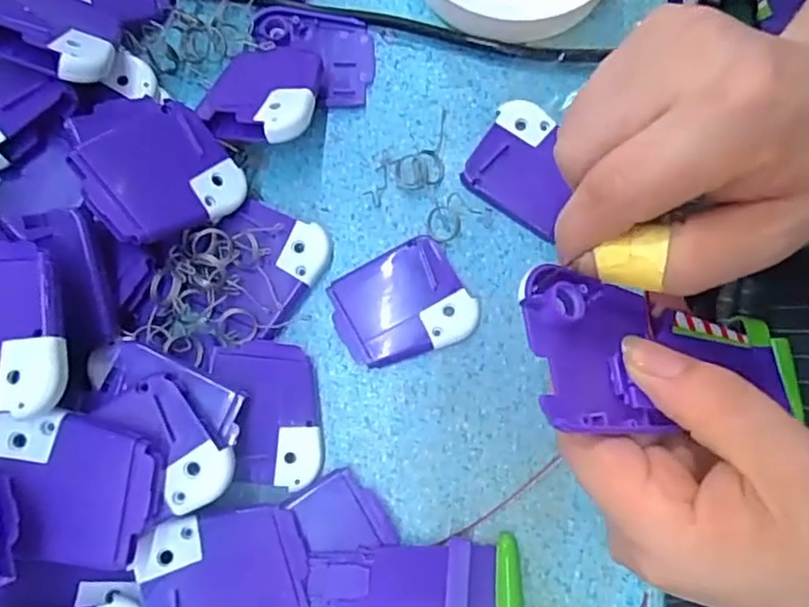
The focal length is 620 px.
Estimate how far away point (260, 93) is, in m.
0.283
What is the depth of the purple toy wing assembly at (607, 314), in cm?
20.8
